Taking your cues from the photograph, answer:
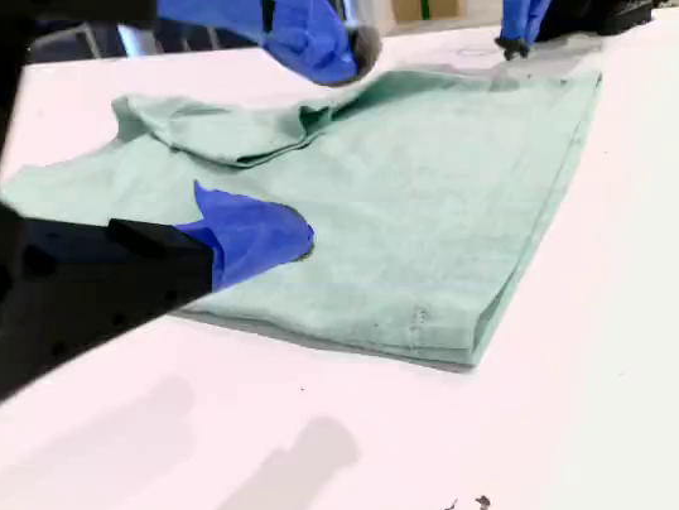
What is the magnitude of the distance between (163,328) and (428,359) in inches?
3.79

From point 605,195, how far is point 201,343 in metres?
0.168

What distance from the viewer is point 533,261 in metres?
0.189

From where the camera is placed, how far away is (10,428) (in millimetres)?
171

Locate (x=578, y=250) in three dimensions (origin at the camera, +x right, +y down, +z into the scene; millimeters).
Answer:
(85, -2, 190)

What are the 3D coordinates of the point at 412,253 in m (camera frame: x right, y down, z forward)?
(0.027, -0.001, 0.201)

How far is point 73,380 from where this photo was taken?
0.184m

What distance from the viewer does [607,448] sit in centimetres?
12.6

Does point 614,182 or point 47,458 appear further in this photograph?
point 614,182

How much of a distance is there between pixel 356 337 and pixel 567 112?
203 millimetres

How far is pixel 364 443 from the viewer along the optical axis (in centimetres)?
14.1

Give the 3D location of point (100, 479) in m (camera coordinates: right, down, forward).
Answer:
(-0.061, 0.063, 0.149)

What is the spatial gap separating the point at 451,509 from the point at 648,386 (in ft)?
0.200

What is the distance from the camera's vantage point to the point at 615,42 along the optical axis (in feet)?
1.297

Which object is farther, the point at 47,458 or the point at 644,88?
the point at 644,88

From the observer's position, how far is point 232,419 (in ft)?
0.513

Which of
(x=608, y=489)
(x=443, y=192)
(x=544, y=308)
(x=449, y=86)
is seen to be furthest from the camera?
(x=449, y=86)

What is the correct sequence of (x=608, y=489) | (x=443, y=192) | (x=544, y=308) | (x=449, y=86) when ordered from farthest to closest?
(x=449, y=86) → (x=443, y=192) → (x=544, y=308) → (x=608, y=489)

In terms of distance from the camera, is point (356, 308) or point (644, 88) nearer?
point (356, 308)

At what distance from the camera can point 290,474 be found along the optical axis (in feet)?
0.452

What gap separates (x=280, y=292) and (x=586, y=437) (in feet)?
0.349

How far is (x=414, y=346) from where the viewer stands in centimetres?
16.0

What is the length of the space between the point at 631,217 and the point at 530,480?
12.5 cm
